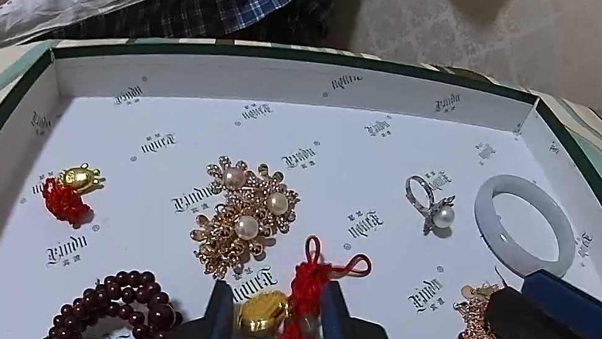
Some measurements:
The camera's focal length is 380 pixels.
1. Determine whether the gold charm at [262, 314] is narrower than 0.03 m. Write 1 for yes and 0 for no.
1
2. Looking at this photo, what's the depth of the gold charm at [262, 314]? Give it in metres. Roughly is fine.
about 0.13 m
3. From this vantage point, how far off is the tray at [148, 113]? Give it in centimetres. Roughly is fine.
about 20 cm
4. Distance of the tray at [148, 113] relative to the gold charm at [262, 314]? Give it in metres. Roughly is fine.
about 0.13 m
